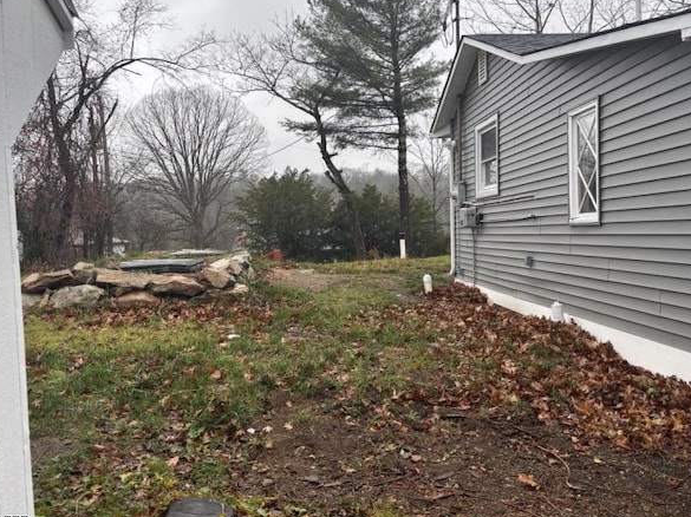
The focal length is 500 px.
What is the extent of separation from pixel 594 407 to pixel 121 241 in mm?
23781

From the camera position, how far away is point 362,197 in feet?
68.4

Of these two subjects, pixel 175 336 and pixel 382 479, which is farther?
pixel 175 336

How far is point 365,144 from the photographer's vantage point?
802 inches

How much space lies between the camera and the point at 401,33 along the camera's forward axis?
760 inches

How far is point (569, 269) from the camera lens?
5.93 meters

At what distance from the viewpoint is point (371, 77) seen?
62.2ft

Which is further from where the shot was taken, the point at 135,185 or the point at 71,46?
the point at 135,185

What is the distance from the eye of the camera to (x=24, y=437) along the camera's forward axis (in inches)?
69.4

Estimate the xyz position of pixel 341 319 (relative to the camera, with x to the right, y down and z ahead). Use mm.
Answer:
(-47, 810, 6705)

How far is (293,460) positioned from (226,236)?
29.7 meters

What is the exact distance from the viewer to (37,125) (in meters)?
12.5

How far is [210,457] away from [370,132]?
18.3 metres

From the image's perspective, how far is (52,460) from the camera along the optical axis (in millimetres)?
3019

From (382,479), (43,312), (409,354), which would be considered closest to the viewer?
(382,479)

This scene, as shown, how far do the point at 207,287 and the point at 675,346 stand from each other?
586cm

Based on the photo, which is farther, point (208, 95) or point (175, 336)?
point (208, 95)

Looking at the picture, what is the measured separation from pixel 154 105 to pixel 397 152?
57.7 feet

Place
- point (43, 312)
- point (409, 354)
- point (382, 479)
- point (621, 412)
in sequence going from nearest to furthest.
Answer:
point (382, 479), point (621, 412), point (409, 354), point (43, 312)

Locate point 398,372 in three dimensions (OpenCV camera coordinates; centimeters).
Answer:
(49, 104, 461)

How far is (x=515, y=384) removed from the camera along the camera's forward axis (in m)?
4.28

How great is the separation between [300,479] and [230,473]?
420 millimetres

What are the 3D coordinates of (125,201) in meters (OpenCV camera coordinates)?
(-9.46, -2.47, 21.46)
